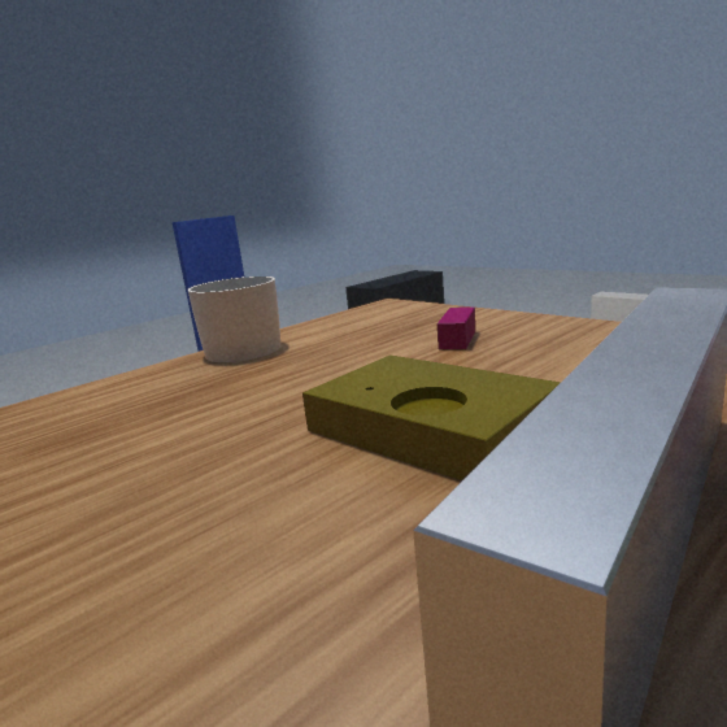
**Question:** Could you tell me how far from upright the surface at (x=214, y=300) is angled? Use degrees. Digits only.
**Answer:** 1

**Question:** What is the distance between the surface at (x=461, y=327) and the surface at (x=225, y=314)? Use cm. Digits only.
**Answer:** 20

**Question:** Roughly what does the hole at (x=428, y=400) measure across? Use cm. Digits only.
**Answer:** 4

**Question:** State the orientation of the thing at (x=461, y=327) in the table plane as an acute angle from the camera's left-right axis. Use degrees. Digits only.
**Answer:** 71

